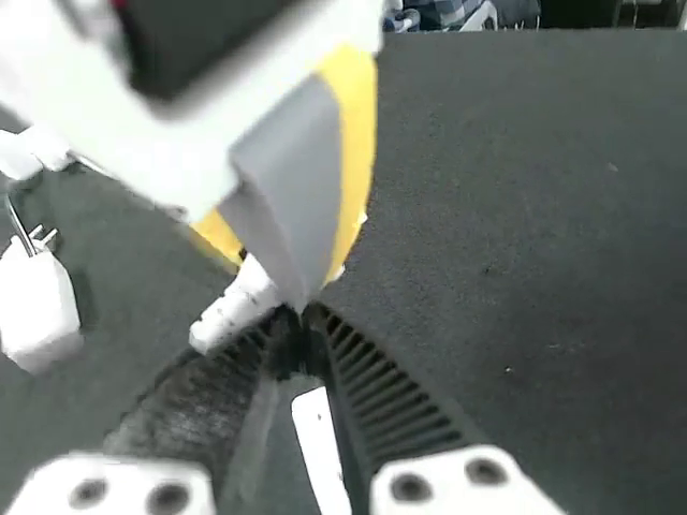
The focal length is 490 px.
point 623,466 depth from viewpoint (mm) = 162
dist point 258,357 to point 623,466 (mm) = 135
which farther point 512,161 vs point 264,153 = point 512,161
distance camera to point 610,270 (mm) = 215
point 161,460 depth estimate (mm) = 77
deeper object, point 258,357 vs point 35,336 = point 35,336
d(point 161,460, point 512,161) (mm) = 258
